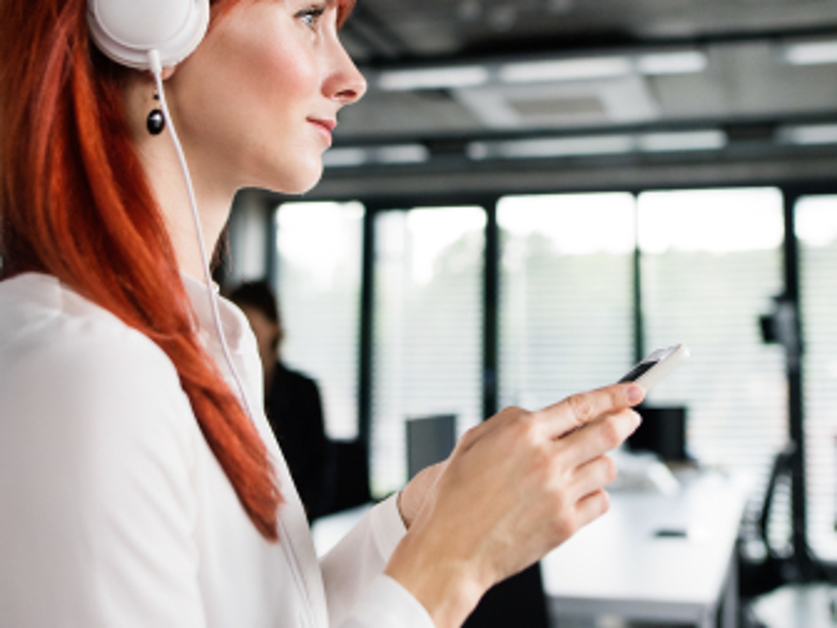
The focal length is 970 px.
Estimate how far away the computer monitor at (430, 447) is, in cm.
345.9
